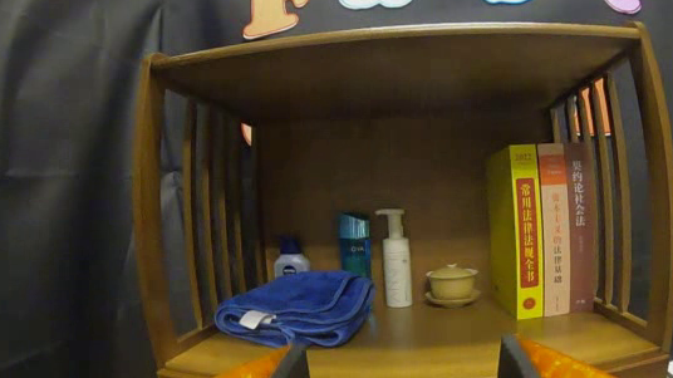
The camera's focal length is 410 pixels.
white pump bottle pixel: column 396, row 259
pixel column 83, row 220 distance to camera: 0.890 m
